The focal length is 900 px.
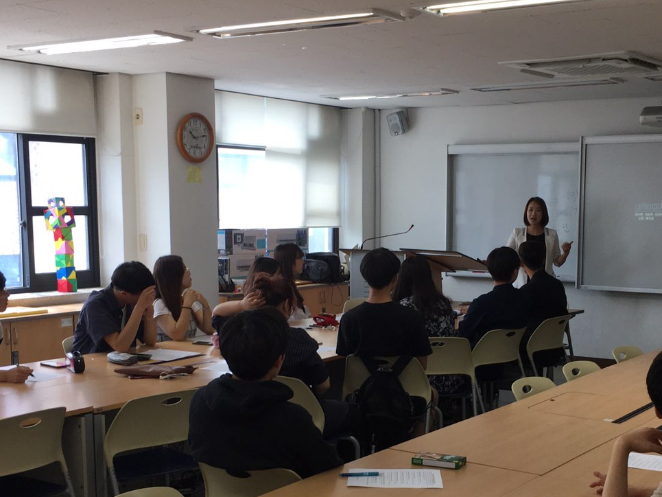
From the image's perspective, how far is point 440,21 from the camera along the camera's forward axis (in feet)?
16.8

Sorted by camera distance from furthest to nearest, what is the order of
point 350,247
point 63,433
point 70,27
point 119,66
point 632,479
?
point 350,247, point 119,66, point 70,27, point 63,433, point 632,479

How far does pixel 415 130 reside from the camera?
9.99 metres

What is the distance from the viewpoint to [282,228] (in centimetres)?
920

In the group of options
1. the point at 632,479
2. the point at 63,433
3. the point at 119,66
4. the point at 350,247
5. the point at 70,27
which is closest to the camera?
the point at 632,479

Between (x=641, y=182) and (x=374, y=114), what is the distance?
316 centimetres

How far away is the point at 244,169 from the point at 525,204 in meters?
2.85

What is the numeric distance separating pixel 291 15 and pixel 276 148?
4.28 metres

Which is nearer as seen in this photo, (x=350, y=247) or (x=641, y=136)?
(x=641, y=136)

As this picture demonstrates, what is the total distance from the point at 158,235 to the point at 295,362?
13.4ft

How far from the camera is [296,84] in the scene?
803 centimetres

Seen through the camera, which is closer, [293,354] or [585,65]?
[293,354]

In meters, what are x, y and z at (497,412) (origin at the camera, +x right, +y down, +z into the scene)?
(0.71, 0.70, 3.77)

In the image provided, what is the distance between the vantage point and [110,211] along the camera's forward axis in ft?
26.0

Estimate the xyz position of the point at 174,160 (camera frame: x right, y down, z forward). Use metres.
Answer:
(-1.27, -0.71, 7.69)

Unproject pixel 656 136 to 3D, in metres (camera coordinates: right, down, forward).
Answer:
(3.03, -1.04, 8.24)

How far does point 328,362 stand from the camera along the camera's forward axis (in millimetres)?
5144

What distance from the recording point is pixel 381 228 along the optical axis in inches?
407

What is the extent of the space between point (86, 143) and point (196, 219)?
1.10 metres

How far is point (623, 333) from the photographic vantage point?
864 centimetres

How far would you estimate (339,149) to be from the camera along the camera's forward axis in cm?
1025

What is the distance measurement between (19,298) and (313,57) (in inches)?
117

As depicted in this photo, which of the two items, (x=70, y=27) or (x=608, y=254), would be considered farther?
(x=608, y=254)
